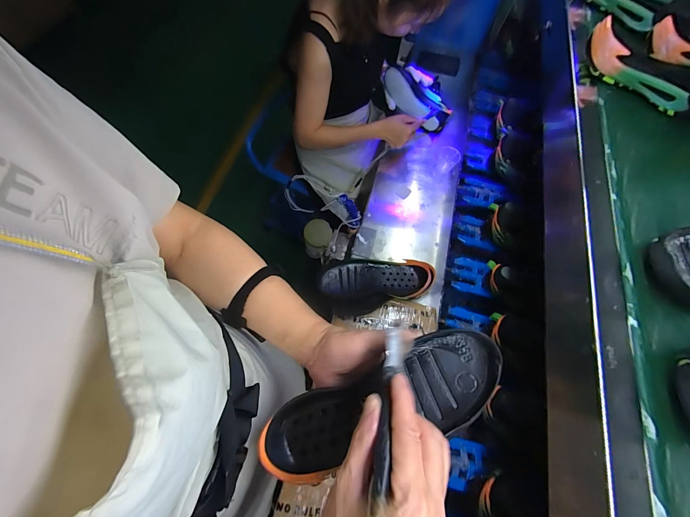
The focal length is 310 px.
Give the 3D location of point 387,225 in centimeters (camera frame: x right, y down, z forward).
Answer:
(11.7, -8.9, 83.7)

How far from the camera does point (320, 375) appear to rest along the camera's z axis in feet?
1.15

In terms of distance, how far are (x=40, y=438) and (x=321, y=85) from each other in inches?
31.91

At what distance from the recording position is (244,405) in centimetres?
30.8

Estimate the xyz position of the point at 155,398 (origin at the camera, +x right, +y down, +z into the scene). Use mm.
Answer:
(-104, 77, 169)

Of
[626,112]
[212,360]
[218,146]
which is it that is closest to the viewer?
[212,360]

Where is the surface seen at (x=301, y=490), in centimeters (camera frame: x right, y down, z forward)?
(-8.1, 43.4, 57.4)

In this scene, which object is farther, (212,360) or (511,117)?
(511,117)

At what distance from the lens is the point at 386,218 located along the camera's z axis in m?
0.85

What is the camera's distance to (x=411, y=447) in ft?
0.71

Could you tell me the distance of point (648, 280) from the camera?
0.35 metres

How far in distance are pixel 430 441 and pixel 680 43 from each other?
0.77 m

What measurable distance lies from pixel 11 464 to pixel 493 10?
5.186 feet

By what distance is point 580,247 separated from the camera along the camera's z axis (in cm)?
81.3

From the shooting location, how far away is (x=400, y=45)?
48.68 inches

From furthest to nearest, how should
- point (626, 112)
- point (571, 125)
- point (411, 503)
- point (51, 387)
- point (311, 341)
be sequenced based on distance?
point (571, 125), point (626, 112), point (311, 341), point (411, 503), point (51, 387)

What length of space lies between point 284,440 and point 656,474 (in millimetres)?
345

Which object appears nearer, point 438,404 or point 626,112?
point 438,404

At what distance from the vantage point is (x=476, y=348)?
0.31 meters

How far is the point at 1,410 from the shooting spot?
0.493 ft

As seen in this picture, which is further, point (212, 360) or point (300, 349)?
point (300, 349)

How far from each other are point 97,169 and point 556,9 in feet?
4.80

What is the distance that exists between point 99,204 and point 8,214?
0.165ft
